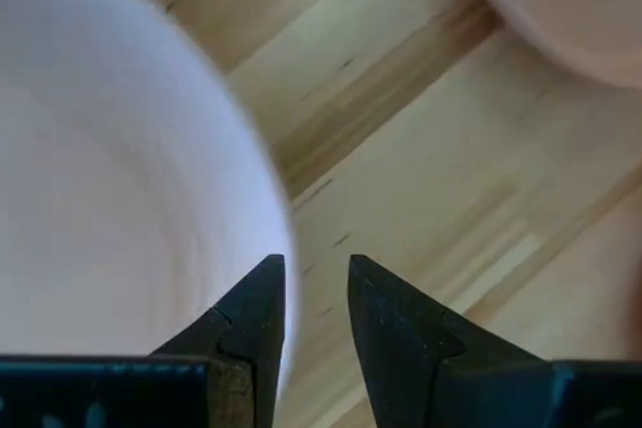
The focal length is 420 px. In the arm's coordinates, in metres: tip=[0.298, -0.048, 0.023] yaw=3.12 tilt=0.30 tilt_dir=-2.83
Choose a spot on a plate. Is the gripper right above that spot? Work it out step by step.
Plate: at (150, 249)
Spot straight below the gripper: (284, 232)
Error right in the picture ≈ -0.043 m
Error up in the picture ≈ -0.002 m
Picture right, in the arm's axes = (cos(yaw), sin(yaw)) = (cos(3.12), sin(3.12)) = (-1.000, 0.022)
Picture up, in the arm's axes = (-sin(yaw), cos(yaw)) = (-0.022, -1.000)
Move = error right × picture right + error up × picture up = -0.043 × (-1.000, 0.022) + (-0.002) × (-0.022, -1.000) = (0.043, 0.001) m
Target = tip + move = (0.298, -0.048) + (0.043, 0.001) = (0.341, -0.047) m
Length of the move = √(0.043² + 0.001²) = 0.043 m
Lined up (within 0.02 m)? 0.043 ≥ 0.02, so no
